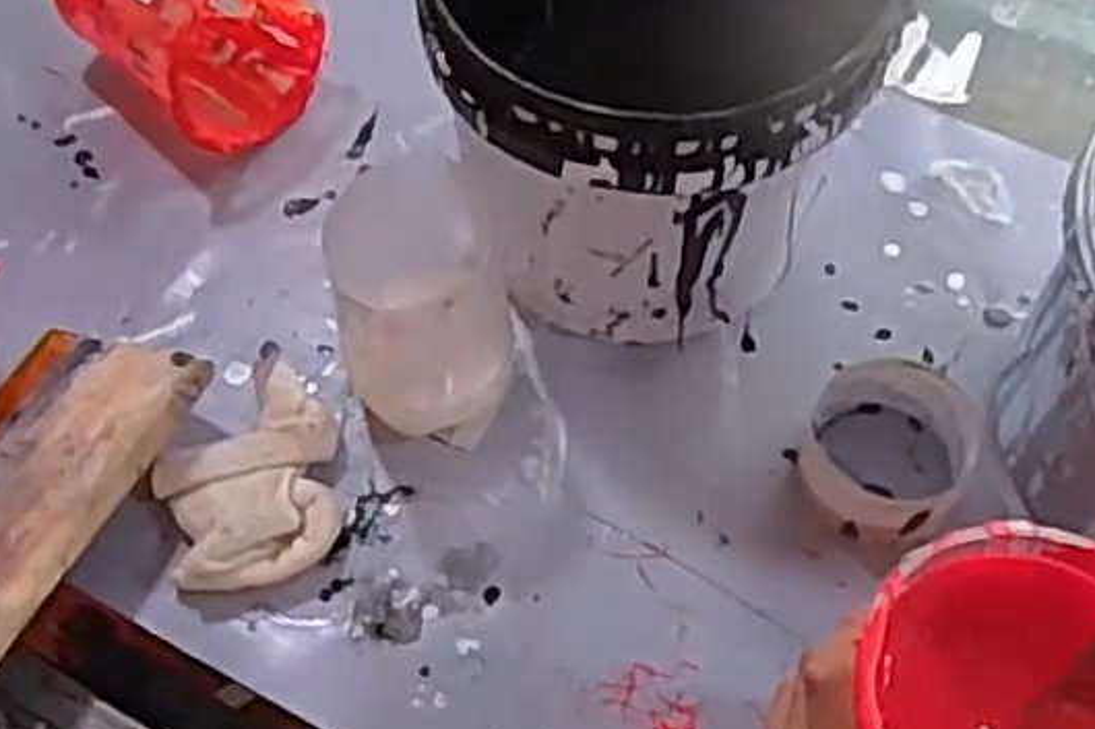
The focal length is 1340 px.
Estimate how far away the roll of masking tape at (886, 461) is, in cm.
68.1
